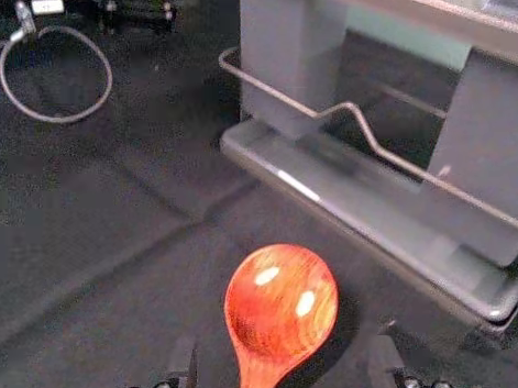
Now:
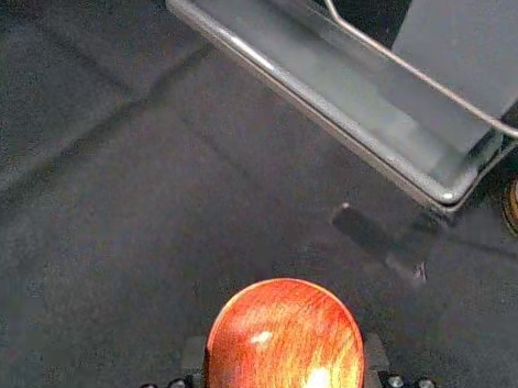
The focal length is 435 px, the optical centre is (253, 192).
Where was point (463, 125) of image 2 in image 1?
[501, 242]
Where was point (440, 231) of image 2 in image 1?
[492, 352]
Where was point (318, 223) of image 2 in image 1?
[365, 340]
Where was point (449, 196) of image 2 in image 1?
[496, 313]
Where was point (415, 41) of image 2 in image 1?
[446, 163]
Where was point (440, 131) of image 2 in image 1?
[478, 246]
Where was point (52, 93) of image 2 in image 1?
[117, 215]
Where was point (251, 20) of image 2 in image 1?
[294, 160]
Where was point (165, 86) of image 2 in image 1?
[218, 211]
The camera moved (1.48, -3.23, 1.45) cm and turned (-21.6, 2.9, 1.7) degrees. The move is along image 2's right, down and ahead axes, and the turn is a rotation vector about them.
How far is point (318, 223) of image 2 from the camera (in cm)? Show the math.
In image 1: (365, 340)
Lens distortion: small
Without the rotation = (365, 340) rotated by (21.6, -2.9, -1.7) degrees = (338, 167)
Shift in y = 167 - 223 = -56 px
Pixels from centre = 167 - 192 = -25 px
Depth = (focal length * move down - pixels from centre * move ahead) / shift = (435 * (-3.23) - (-25) * 1.45) / (-56) = (-1405.05 - (-36.25)) / (-56) = -1368.8 / (-56) = 24.4 cm
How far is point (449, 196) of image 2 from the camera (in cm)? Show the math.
In image 1: (496, 313)
Lens distortion: small
Without the rotation = (496, 313) rotated by (21.6, -2.9, -1.7) degrees = (462, 138)
Shift in y = 138 - 196 = -58 px
Pixels from centre = 138 - 192 = -54 px
Depth = (focal length * move down - pixels from centre * move ahead) / shift = (435 * (-3.23) - (-54) * 1.45) / (-58) = (-1405.05 - (-78.3)) / (-58) = -1326.75 / (-58) = 22.9 cm
